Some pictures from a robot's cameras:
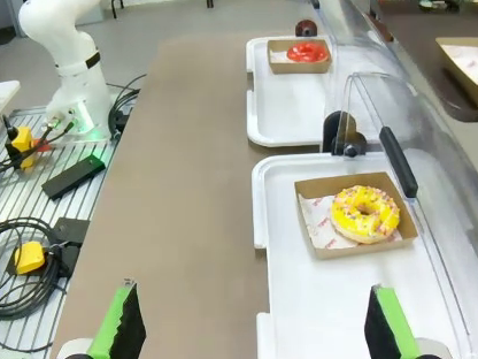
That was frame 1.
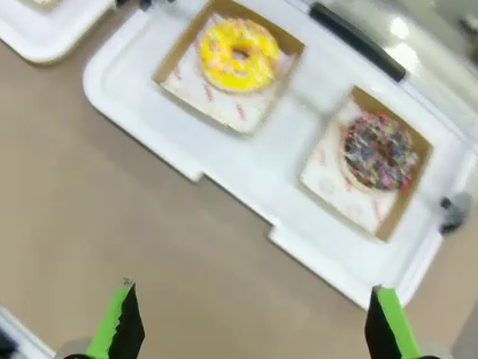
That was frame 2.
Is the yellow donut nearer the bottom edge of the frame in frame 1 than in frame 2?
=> yes
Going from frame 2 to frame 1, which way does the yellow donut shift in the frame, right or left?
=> right
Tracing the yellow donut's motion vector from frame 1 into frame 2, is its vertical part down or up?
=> up
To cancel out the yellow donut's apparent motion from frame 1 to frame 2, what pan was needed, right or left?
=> left
